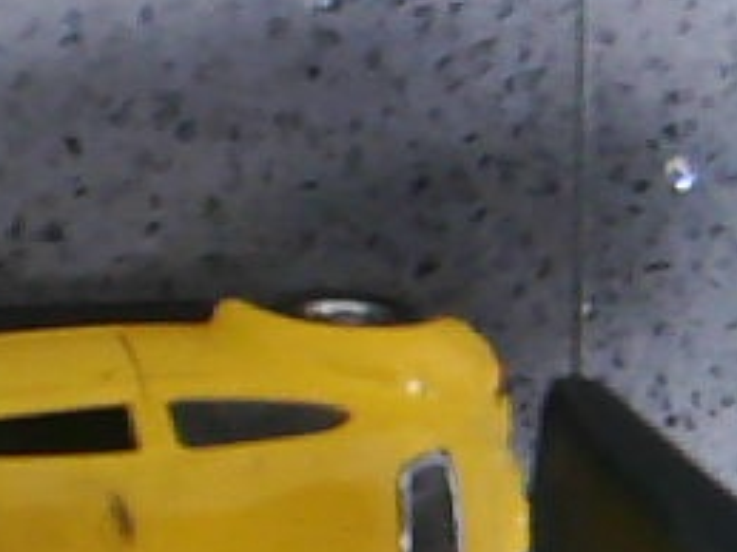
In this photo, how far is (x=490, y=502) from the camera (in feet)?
0.447

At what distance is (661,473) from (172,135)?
0.247 feet

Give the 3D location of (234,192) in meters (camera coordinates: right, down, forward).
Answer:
(-0.015, -0.010, 0.161)

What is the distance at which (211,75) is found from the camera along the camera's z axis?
0.157 m

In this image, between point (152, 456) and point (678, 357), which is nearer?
point (152, 456)

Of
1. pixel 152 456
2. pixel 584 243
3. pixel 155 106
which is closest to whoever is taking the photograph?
pixel 152 456

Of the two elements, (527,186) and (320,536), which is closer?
(320,536)

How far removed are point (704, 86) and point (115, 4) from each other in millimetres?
74

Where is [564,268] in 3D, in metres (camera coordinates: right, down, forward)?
(0.024, -0.001, 0.177)

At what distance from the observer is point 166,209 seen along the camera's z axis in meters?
0.158

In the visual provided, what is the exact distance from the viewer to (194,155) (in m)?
0.158

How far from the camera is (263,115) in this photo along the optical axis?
0.525 ft

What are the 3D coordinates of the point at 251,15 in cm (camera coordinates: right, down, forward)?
(-1.3, -3.0, 15.7)

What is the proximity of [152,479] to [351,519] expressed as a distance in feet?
0.059

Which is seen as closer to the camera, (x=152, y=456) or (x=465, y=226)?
(x=152, y=456)

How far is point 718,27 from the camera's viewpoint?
0.582 feet

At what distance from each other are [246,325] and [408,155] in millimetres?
39

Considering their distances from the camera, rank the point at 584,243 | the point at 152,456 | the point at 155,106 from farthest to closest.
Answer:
the point at 584,243 > the point at 155,106 > the point at 152,456

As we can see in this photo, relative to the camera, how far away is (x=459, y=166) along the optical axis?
0.170m

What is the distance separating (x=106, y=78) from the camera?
15.3cm

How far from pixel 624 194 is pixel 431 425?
57 millimetres

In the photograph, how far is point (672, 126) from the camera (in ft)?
0.584
